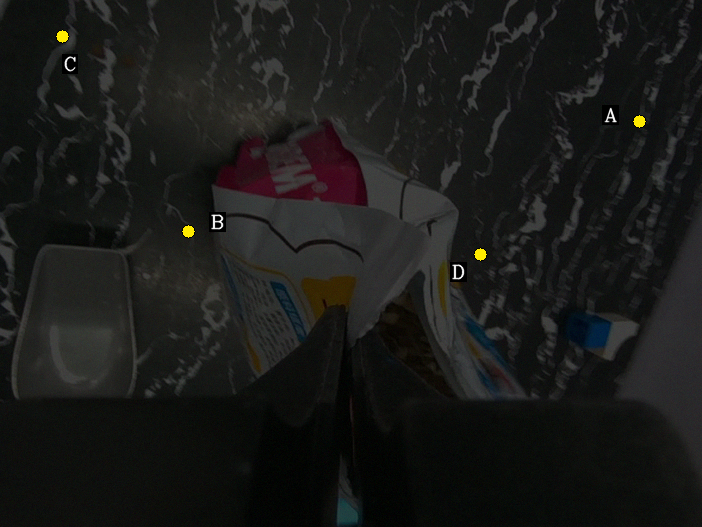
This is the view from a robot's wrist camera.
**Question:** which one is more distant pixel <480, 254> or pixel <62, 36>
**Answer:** pixel <480, 254>

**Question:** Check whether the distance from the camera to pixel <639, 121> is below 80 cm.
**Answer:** yep

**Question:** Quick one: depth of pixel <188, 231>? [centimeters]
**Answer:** 38.4 cm

